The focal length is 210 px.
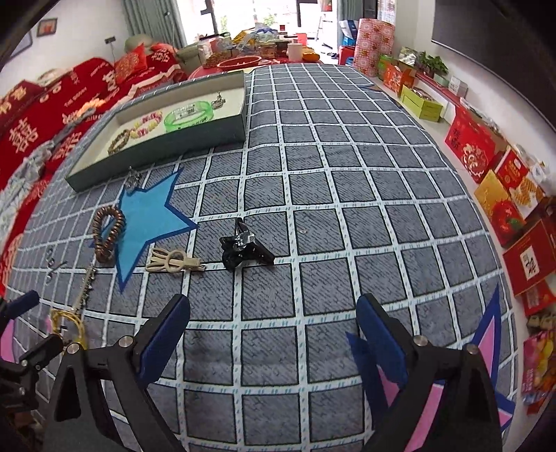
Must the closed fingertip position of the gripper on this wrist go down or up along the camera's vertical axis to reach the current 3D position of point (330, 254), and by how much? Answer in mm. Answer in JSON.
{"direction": "up", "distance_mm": 25}

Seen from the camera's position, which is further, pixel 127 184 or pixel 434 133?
pixel 434 133

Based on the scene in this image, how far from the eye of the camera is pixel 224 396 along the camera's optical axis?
0.10m

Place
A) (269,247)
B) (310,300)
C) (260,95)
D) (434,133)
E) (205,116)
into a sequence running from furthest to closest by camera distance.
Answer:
(434,133), (260,95), (205,116), (269,247), (310,300)

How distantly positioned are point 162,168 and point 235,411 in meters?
0.24

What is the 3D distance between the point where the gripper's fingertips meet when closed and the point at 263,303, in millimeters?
9

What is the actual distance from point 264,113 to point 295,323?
25.5 cm

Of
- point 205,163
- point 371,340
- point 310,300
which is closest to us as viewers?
point 371,340

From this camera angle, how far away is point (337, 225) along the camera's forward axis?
156mm

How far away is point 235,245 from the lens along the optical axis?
13.9 cm

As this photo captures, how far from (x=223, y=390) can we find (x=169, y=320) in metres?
0.06

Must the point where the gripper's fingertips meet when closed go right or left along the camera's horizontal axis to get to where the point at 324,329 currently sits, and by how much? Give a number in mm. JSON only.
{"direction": "right", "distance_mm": 31}

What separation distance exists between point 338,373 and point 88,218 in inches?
11.92

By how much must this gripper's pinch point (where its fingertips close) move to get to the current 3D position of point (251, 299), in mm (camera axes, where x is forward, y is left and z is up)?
(5, 15, -3)

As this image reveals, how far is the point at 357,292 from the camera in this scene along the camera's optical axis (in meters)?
0.13

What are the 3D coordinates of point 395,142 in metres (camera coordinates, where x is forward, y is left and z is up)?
(0.207, -0.147, 0.114)

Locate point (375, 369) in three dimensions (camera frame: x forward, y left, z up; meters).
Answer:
(0.102, -0.064, -0.081)

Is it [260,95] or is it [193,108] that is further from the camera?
[260,95]

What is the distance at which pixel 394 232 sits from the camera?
149mm

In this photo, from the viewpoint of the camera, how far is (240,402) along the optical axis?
10.0 cm

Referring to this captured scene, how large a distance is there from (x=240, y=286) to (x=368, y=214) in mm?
113

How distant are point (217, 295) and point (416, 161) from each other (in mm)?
240

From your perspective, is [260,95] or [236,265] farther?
[260,95]

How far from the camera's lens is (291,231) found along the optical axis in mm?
158

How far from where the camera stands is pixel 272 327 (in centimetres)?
12.3

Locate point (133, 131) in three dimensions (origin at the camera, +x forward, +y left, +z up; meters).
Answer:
(0.269, 0.231, 0.178)

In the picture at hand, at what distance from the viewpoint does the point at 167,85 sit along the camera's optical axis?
1.52 meters
